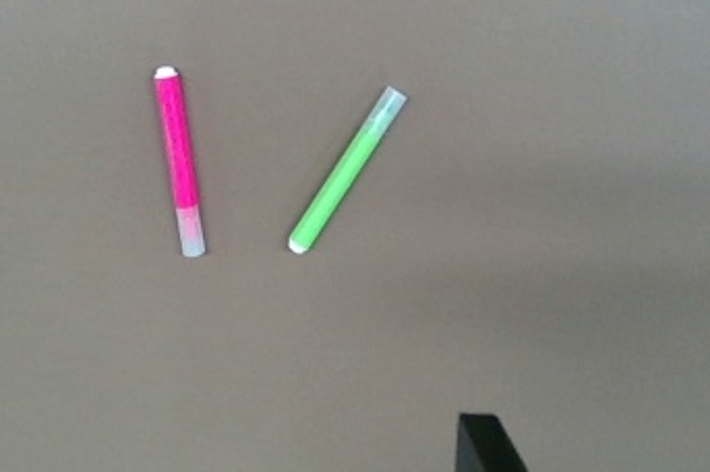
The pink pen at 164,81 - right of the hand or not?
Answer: No.
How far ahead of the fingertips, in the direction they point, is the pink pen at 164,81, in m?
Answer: Still 0.386 metres.
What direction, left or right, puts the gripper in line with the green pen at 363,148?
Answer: Should be right.
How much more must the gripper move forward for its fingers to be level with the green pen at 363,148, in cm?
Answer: 38.6 centimetres from the fingertips.
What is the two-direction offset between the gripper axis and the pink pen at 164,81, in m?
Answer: It's 0.065 metres left and 0.056 metres up in the gripper's frame.
